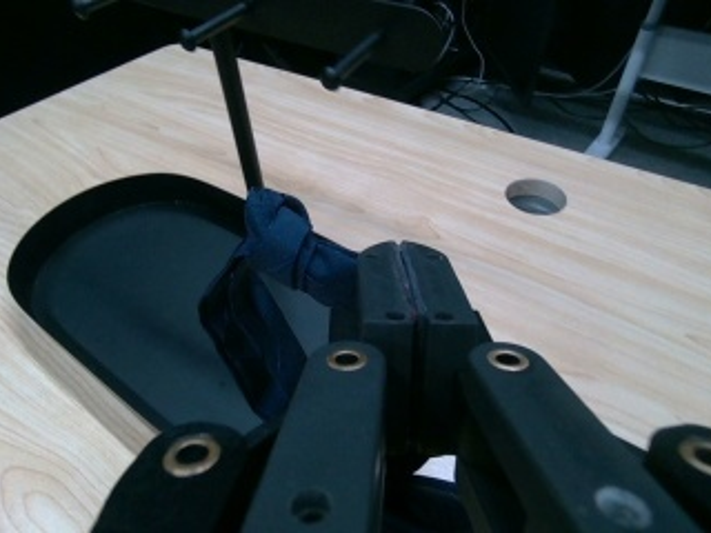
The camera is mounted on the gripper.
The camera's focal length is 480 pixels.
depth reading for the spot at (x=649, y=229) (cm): 36.5
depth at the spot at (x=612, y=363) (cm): 28.5
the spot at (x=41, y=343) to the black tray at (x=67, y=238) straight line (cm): 9.9
